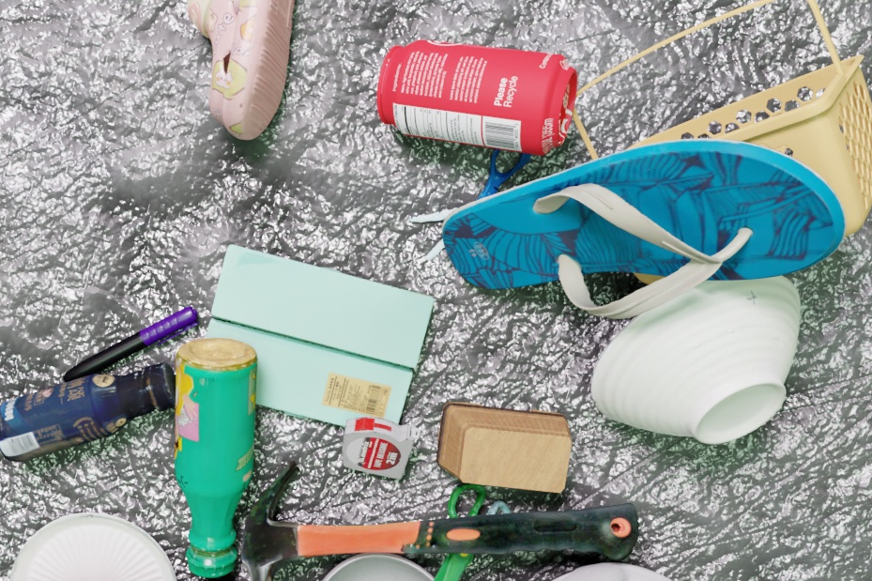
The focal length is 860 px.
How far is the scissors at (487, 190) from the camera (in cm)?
73.8
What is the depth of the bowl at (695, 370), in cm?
68.1
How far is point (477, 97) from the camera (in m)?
0.636
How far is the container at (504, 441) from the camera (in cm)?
74.6
